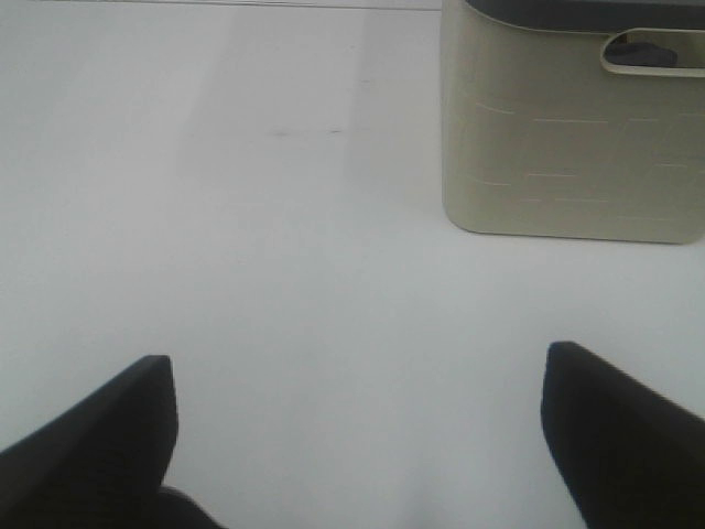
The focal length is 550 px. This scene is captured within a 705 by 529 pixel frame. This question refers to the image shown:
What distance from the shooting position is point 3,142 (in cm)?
54.9

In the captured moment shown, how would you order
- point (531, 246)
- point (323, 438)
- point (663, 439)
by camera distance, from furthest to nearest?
point (531, 246), point (323, 438), point (663, 439)

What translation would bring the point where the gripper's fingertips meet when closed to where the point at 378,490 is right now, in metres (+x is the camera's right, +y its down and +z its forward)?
(0.016, 0.120, 0.221)

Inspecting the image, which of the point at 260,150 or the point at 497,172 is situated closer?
the point at 497,172

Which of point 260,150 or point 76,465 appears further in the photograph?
point 260,150

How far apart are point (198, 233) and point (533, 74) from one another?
0.293m

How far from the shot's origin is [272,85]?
60.4 cm

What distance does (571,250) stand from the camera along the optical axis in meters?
0.455

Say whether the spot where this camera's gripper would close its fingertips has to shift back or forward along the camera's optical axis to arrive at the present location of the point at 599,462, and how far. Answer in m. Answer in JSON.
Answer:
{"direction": "back", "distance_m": 0.022}

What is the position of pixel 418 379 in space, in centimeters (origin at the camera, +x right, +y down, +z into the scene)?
(4.6, 9.4, 38.6)

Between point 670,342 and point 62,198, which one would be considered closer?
point 670,342

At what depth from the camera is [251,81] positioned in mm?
609

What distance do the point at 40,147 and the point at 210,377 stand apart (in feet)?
1.050

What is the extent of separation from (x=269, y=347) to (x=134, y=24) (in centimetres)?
49.2

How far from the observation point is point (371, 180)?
0.511 meters

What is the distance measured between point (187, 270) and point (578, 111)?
31.1cm

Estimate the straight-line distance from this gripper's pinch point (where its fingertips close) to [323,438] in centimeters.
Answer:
26.0

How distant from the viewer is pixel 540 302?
424 mm

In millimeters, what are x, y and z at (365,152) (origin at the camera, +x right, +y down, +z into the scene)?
(12, -90, 534)

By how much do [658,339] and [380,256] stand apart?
0.700ft

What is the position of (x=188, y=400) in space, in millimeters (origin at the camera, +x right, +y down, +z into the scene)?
(-112, 106, 379)

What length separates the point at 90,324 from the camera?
1.370ft

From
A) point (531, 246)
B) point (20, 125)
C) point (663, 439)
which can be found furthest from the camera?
point (20, 125)

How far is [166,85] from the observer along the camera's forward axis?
1.987 feet

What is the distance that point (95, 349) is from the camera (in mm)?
404

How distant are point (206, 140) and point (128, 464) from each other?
1.593 ft

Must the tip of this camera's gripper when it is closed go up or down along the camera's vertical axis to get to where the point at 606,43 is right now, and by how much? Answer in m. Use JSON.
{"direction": "up", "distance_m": 0.143}
